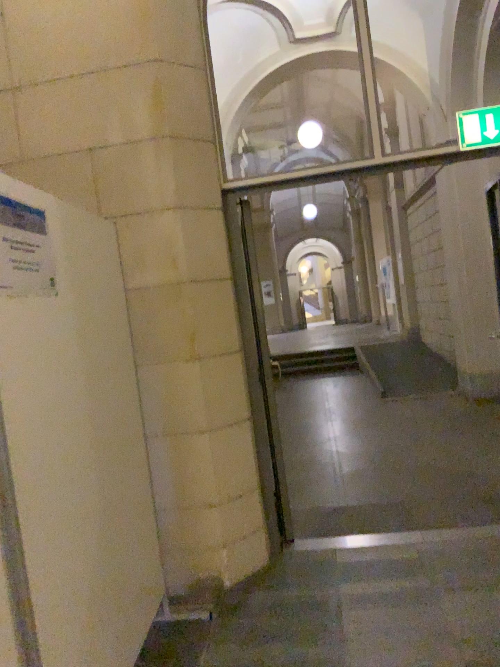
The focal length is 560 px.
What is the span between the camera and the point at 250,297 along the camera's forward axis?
11.0ft

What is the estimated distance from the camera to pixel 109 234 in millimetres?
2605

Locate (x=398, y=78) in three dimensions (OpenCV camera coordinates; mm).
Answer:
(842, -1395, 3131)

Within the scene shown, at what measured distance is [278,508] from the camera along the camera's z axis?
3514mm

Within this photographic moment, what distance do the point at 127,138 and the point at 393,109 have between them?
1.49m

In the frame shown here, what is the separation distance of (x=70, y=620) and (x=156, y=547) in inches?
40.8

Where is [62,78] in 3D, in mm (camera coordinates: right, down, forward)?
(-999, -1329, 2982)

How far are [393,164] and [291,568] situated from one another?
2.31 m

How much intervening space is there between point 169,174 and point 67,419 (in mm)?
1580

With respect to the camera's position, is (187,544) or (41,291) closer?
(41,291)

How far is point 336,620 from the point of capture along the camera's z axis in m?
2.51

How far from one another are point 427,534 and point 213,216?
2.23 meters

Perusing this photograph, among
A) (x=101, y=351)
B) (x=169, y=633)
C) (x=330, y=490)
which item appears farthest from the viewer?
(x=330, y=490)

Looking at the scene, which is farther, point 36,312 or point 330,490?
point 330,490

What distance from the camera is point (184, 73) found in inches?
118

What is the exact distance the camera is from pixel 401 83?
10.3 ft

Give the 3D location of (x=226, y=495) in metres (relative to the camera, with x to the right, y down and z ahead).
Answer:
(-0.12, 0.92, 3.03)

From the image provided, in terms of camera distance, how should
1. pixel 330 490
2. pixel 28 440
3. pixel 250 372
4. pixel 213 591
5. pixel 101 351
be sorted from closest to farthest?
pixel 28 440 → pixel 101 351 → pixel 213 591 → pixel 250 372 → pixel 330 490

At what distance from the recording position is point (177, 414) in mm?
2963

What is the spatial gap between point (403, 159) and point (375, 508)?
7.46 feet

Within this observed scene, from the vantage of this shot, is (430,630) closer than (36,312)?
No

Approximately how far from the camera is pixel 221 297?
3.11 meters

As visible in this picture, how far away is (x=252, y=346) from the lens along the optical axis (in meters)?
3.35
